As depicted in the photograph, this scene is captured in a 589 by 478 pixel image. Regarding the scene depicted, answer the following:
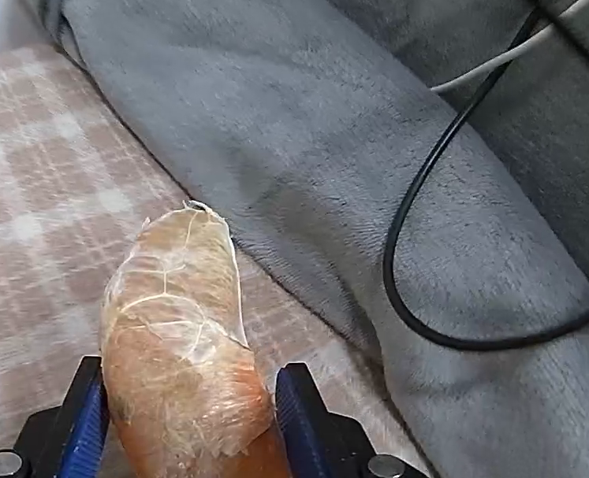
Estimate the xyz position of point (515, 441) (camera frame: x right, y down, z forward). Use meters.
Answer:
(0.074, 0.063, 0.136)

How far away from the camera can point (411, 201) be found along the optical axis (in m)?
0.155

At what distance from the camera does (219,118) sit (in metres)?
0.184

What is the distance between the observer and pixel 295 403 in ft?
0.330

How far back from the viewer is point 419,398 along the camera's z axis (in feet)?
0.509

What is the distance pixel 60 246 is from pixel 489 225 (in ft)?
0.499

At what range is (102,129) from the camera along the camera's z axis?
0.206 m

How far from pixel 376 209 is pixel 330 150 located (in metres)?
0.027

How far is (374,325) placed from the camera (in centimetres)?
16.4

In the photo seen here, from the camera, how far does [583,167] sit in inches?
5.55

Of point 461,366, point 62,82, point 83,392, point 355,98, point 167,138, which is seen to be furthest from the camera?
point 62,82

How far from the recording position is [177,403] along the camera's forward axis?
0.097 meters

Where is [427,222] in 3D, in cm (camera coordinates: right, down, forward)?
(4.3, -0.5, 15.3)

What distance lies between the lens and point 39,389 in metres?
0.138

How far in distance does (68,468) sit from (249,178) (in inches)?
5.11

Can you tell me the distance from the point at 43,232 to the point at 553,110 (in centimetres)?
19.0

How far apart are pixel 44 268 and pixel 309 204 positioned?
0.099 meters

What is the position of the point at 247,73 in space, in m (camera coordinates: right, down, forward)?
(-0.017, -0.066, 0.186)

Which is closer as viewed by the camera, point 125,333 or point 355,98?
point 125,333

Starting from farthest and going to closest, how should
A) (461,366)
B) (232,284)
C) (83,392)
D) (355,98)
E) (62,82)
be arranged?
1. (62,82)
2. (355,98)
3. (461,366)
4. (232,284)
5. (83,392)

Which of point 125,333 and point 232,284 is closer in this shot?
point 125,333

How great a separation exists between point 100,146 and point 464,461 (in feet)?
0.636

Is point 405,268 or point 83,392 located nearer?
point 83,392
